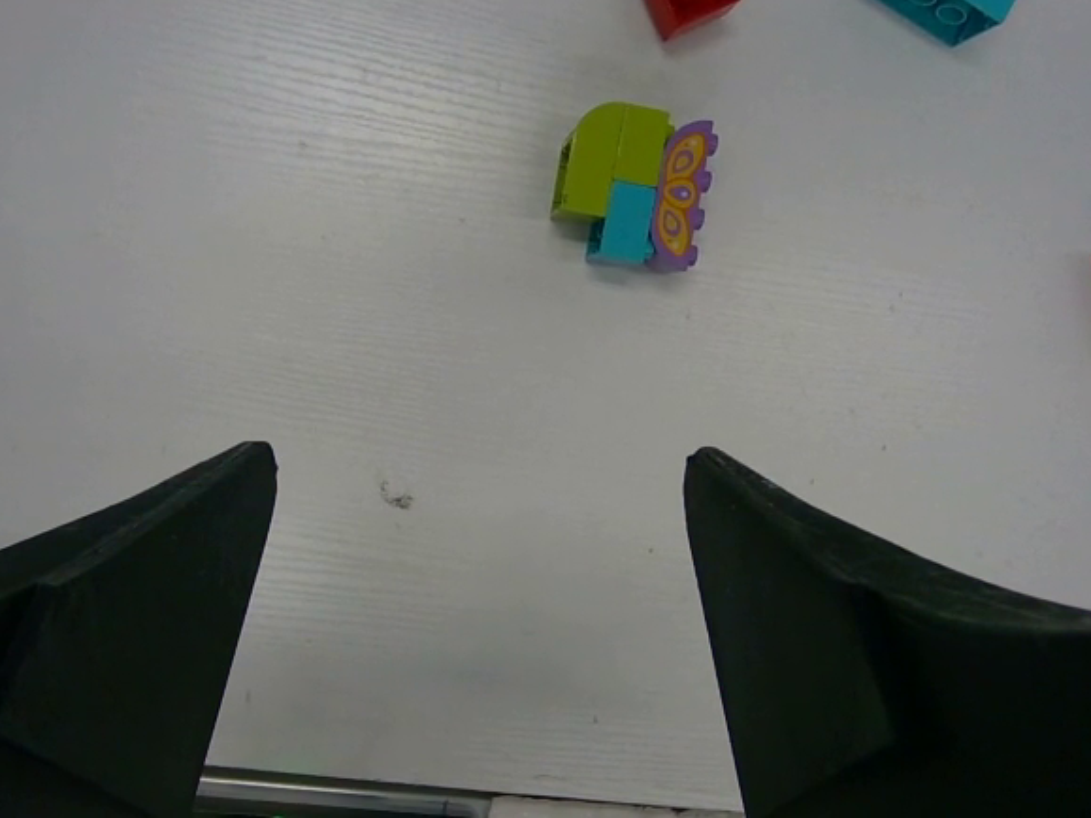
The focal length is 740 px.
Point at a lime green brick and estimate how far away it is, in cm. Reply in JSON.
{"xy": [645, 125], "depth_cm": 29.9}
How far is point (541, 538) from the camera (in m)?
0.343
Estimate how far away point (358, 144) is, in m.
0.320
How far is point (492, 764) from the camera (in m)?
0.350
